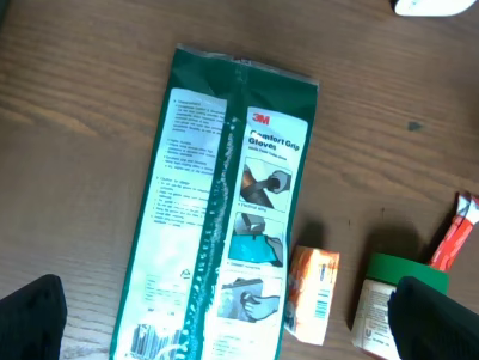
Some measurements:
Q1. From the camera's view, compared with the small orange box near (x=314, y=293), is the red sachet near (x=460, y=232) right or left?
A) right B) left
A1. A

Q2. Quick one: in the image, is the green glove package near (x=222, y=214) right of the small orange box near (x=314, y=293) or left of it?
A) right B) left
A2. B

Q3. Fingers open to 2.7 in. Is the small orange box near (x=314, y=293) too wide for them?
A) No B) Yes
A3. A

